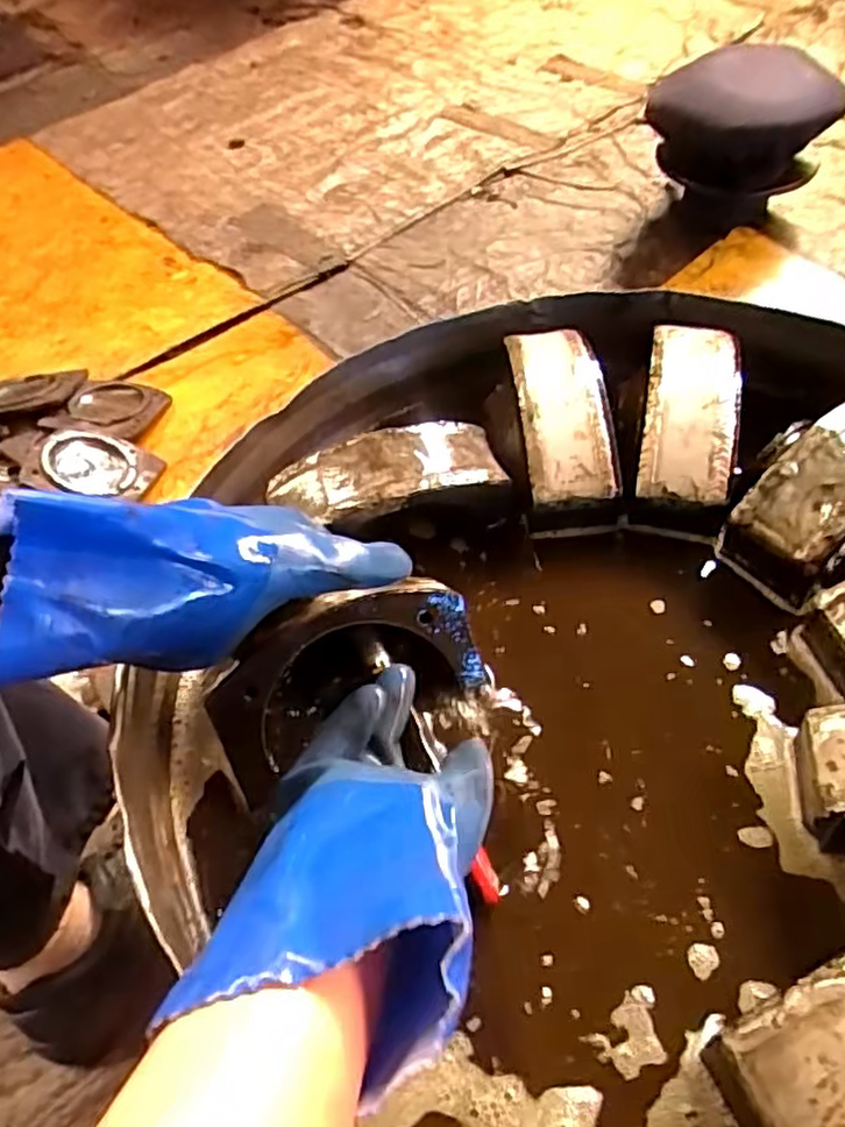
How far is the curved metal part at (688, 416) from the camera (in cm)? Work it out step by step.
Edge pixels: (702, 328), (681, 503)
Actual span ≈ 12.5 cm
Span in the image = sqrt((702 - 681)^2 + (503 - 328)^2) = 176 px
Focal length ≈ 750 px
Depth = focal length * actual span / span in the image = 750 * 12.5 / 176 = 53.3 cm
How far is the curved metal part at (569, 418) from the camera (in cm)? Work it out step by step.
Edge pixels: (551, 331), (582, 504)
Actual span ≈ 12.9 cm
Span in the image = sqrt((582 - 551)^2 + (504 - 331)^2) = 176 px
Depth = focal length * actual span / span in the image = 750 * 12.9 / 176 = 55.0 cm
